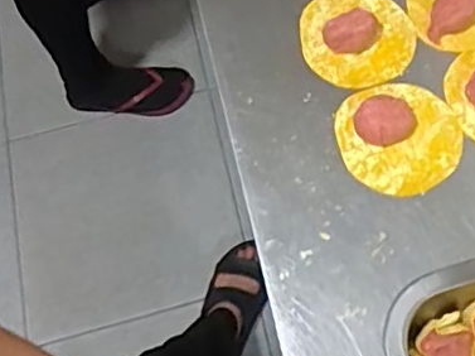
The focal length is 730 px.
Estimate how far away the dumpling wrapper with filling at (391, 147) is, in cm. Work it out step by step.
Opposite edges: (335, 140), (464, 140)
True span ≈ 8.9 cm
Span in pixels = 464 − 335 = 129 px
Depth = focal length × true span ÷ span in pixels = 730 × 8.9 ÷ 129 = 50.4 cm
